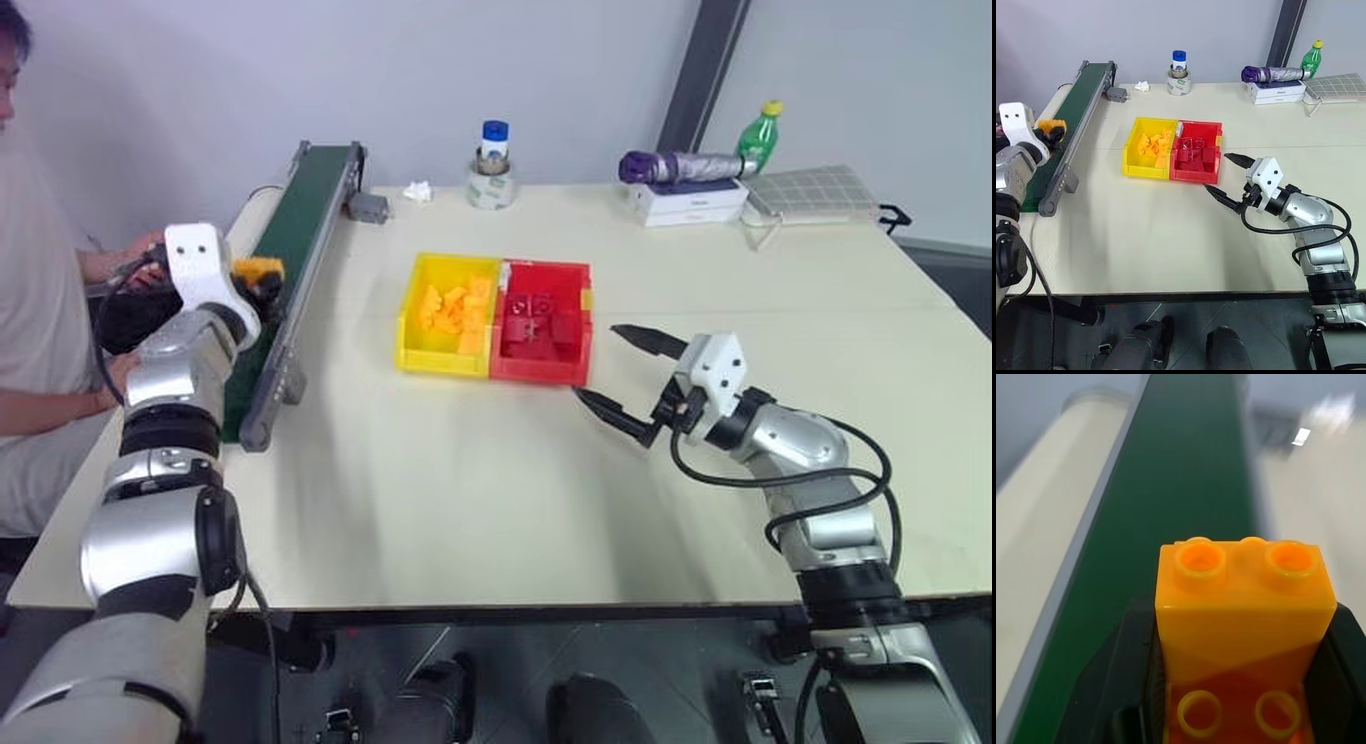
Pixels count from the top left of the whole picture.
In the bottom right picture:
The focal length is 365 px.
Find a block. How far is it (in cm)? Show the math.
Location: (1241, 623)
Edges: (1162, 649), (1316, 649)
Size in the image = 1316 - 1162 = 154 px
True size ≈ 3.2 cm
Distance = focal length · true size / size in the image = 365 · 3.2 / 154 = 7.6 cm
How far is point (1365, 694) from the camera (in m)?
0.061
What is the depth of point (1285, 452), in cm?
39.7
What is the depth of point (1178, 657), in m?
0.076
